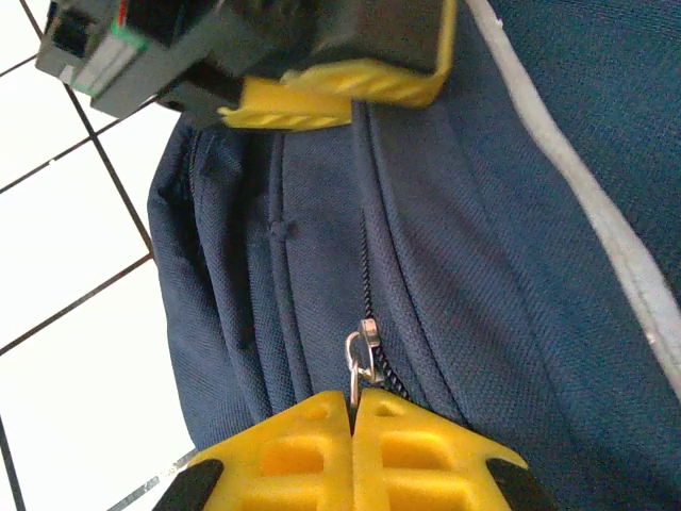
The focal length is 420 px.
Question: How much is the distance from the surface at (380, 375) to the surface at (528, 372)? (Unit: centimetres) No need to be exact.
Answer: 3 cm

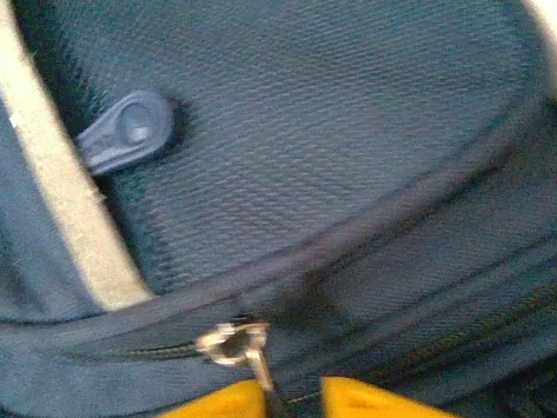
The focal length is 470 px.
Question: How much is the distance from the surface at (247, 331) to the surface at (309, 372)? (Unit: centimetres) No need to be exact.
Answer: 2 cm

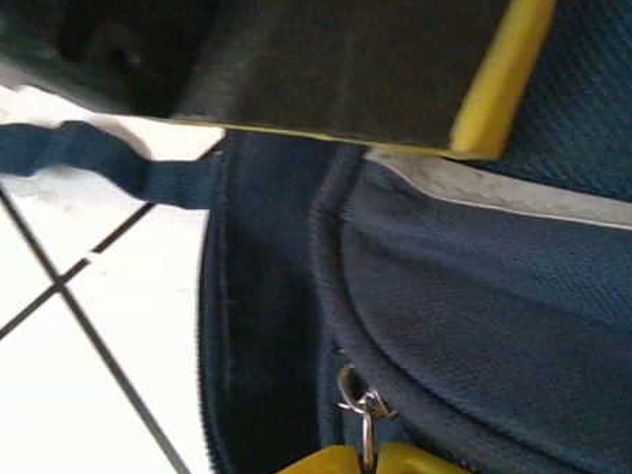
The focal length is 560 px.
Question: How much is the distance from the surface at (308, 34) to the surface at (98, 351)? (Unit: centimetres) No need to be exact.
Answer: 15 cm

